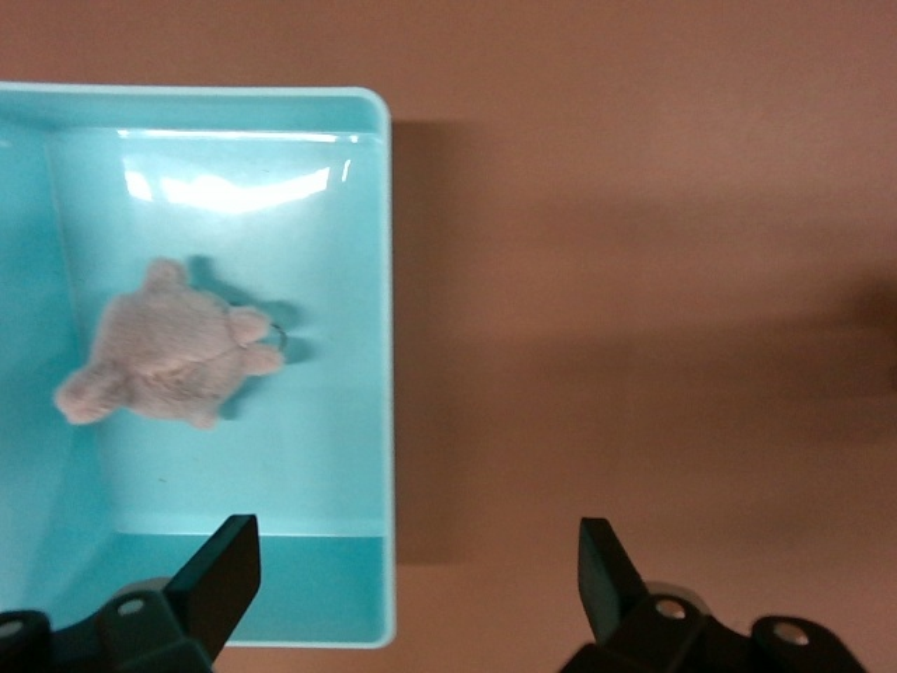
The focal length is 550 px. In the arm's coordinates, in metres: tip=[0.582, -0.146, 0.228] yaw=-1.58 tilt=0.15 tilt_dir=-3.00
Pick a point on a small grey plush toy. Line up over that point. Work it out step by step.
Small grey plush toy: at (173, 351)
Going straight down, the gripper lands at: (430, 354)
Gap right in the picture ≈ -0.148 m
Gap up in the picture ≈ 0.023 m
Picture right, in the arm's axes = (cos(yaw), sin(yaw)) = (cos(-1.58), sin(-1.58)) = (-0.009, -1.000)
Picture up, in the arm's axes = (-sin(yaw), cos(yaw)) = (1.000, -0.009)
Move = gap right × picture right + gap up × picture up = -0.148 × (-0.009, -1.000) + 0.023 × (1.000, -0.009) = (0.024, 0.148) m
New position = tip + move = (0.582, -0.146) + (0.024, 0.148) = (0.606, 0.002) m
Distance to move = √(0.024² + 0.148²) = 0.150 m
Lined up to begin with (within 0.02 m)? 0.150 ≥ 0.02, so no
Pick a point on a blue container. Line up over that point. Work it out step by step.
Blue container: at (254, 185)
Going straight down, the gripper lands at: (430, 354)
Gap right in the picture ≈ -0.113 m
Gap up in the picture ≈ 0.118 m
Picture right, in the arm's axes = (cos(yaw), sin(yaw)) = (cos(-1.58), sin(-1.58)) = (-0.009, -1.000)
Picture up, in the arm's axes = (-sin(yaw), cos(yaw)) = (1.000, -0.009)
Move = gap right × picture right + gap up × picture up = -0.113 × (-0.009, -1.000) + 0.118 × (1.000, -0.009) = (0.119, 0.112) m
New position = tip + move = (0.582, -0.146) + (0.119, 0.112) = (0.701, -0.034) m
Distance to move = √(0.119² + 0.112²) = 0.163 m
Lined up to begin with (within 0.02 m)? 0.163 ≥ 0.02, so no
